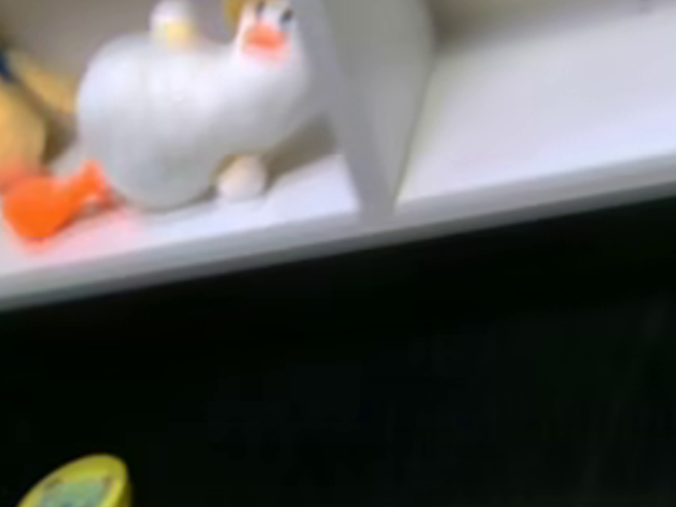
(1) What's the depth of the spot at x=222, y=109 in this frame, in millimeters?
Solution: 340
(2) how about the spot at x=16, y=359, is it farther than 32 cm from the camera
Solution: Yes.
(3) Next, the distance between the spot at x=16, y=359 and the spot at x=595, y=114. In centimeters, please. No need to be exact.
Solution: 36
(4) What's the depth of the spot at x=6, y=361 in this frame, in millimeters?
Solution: 512
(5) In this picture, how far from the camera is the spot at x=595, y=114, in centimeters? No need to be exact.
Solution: 33
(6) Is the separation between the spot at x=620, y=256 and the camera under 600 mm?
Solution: Yes.
